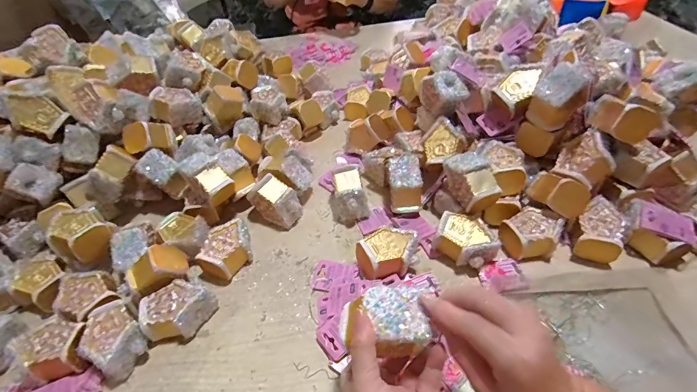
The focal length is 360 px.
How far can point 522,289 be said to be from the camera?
1.543 ft

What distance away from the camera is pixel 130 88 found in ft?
2.086

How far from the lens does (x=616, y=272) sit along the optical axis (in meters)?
0.478

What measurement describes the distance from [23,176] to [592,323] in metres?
0.801

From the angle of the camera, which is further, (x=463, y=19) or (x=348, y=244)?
(x=463, y=19)

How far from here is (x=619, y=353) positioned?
408mm

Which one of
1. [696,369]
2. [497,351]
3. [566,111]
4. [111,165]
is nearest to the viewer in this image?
[497,351]

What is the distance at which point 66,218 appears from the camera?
1.627ft

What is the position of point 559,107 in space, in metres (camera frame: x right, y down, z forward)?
(0.285, -0.119, 0.485)

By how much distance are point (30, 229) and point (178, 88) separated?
32.7 cm

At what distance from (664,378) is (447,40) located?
24.74 inches

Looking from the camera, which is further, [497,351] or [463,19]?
[463,19]

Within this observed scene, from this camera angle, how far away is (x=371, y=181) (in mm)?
640

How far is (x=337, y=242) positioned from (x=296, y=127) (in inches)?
10.88

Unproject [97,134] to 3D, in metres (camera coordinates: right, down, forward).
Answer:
(-0.407, -0.100, 0.581)

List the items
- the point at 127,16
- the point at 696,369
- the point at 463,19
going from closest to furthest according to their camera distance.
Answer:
the point at 696,369 → the point at 463,19 → the point at 127,16

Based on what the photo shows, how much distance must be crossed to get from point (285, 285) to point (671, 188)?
589 mm

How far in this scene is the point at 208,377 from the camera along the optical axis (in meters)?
0.432

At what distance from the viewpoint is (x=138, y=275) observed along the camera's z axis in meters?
0.475

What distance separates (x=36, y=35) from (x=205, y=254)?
1.762 ft

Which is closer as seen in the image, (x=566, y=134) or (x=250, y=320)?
(x=250, y=320)

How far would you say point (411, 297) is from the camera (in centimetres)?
30.3

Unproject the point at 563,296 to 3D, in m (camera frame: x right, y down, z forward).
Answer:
(0.274, 0.128, 0.459)
